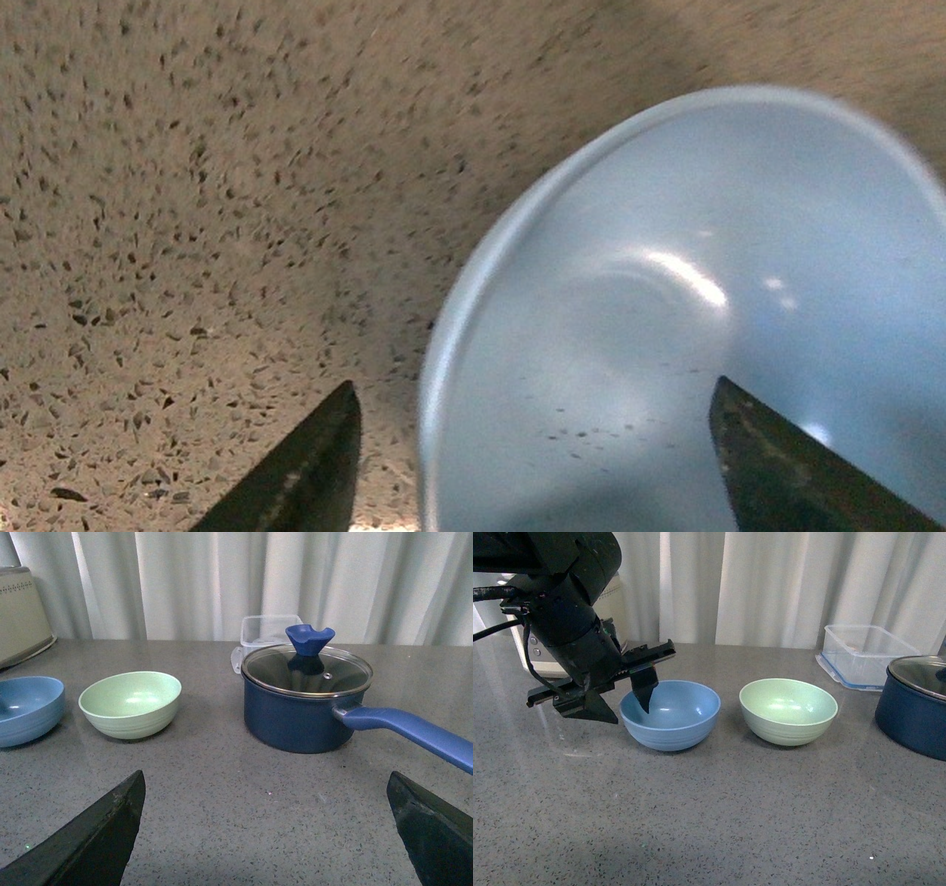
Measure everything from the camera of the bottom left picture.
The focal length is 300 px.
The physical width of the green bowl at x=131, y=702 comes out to 5 inches.
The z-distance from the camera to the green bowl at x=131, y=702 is 18 inches.
